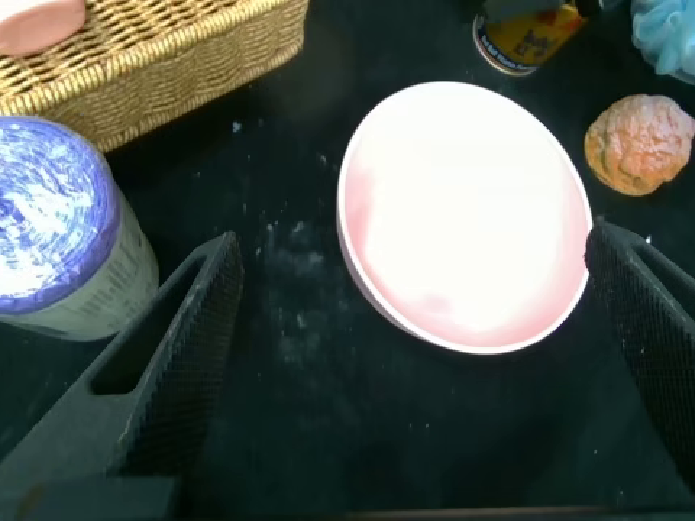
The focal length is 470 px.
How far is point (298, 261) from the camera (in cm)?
28.1
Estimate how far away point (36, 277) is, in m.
0.14
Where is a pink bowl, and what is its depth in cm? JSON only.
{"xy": [464, 212], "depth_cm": 30.7}
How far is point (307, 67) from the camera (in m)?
0.31
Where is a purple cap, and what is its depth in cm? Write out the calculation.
Pixel: (19, 190)
Opposite edges: (20, 117), (20, 313)
Apparent span = 313 − 117 = 196 px
Actual span ≈ 6.2 cm
Depth = focal length × actual span / apparent span = 470 × 6.2 / 196 = 14.9 cm
